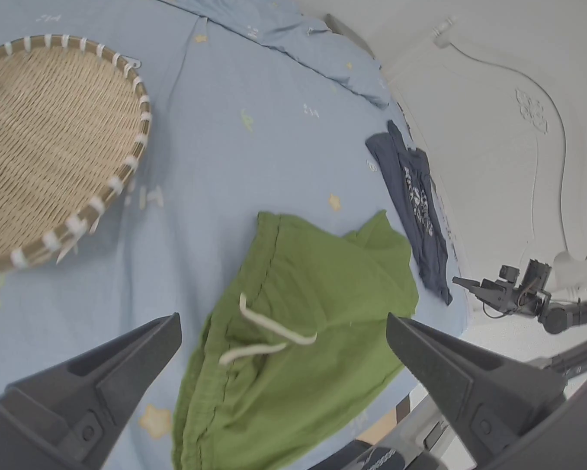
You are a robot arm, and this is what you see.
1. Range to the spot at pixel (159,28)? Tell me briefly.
Approximately 28.9 cm.
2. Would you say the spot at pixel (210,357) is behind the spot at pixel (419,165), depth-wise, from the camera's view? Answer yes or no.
no
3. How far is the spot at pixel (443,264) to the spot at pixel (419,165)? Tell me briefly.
Straight line: 37.1 cm.
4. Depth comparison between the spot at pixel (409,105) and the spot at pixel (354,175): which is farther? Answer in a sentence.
The spot at pixel (409,105) is further away.
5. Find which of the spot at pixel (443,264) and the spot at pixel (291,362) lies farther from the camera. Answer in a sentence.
The spot at pixel (443,264) is further.
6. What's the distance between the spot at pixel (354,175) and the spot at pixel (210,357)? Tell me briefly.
Roughly 46.7 cm.
